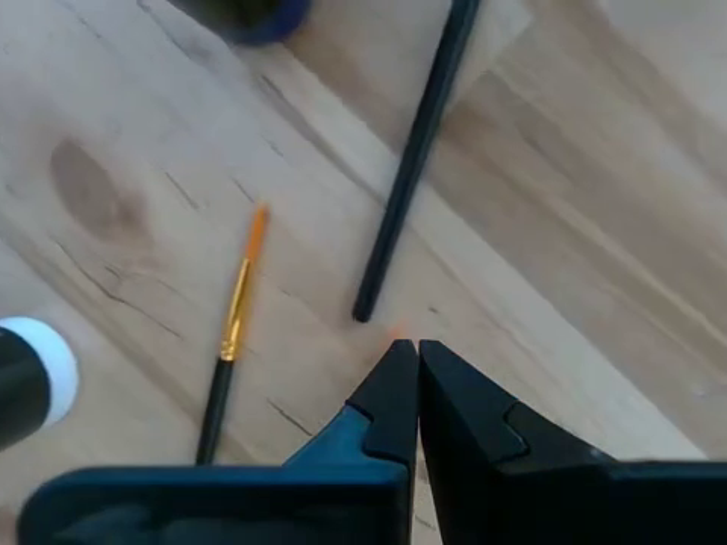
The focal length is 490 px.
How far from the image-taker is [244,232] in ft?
0.419

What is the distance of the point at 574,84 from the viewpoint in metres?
0.108

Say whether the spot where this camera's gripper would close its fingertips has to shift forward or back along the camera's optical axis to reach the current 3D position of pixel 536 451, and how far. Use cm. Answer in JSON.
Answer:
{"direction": "back", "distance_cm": 5.0}

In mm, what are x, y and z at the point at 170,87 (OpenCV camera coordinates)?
(-49, -48, 126)

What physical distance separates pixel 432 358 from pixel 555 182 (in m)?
0.053

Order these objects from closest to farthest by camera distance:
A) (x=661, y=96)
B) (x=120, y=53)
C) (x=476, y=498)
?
(x=476, y=498) < (x=661, y=96) < (x=120, y=53)

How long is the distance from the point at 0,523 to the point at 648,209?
20.8 cm

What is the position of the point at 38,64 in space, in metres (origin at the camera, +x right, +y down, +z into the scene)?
(-0.087, -0.056, 0.132)

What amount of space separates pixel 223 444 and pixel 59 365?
0.050m

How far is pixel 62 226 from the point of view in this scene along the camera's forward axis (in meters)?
0.138

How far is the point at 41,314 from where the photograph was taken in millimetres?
143

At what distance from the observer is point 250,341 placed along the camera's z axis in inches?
5.18

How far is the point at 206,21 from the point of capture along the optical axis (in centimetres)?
11.8

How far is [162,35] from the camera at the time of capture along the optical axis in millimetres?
125

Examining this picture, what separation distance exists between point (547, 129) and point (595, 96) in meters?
0.012

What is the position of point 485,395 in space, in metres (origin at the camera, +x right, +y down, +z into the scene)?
(0.019, 0.019, 0.076)

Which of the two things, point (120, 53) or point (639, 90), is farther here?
point (120, 53)

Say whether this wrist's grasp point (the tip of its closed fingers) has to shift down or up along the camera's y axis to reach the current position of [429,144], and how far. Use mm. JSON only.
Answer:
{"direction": "up", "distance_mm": 49}

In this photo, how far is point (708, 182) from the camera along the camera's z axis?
10.6 centimetres

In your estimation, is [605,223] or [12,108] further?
[12,108]

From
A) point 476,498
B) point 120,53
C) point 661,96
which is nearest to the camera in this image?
point 476,498

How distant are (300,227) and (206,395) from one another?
54 mm

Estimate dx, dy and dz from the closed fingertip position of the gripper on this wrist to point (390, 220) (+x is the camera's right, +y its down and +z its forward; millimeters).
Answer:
(-7, -31, 10)

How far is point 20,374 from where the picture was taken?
126 millimetres

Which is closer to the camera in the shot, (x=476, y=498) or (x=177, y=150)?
(x=476, y=498)

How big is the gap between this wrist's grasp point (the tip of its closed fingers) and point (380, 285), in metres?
0.022

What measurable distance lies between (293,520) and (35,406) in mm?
124
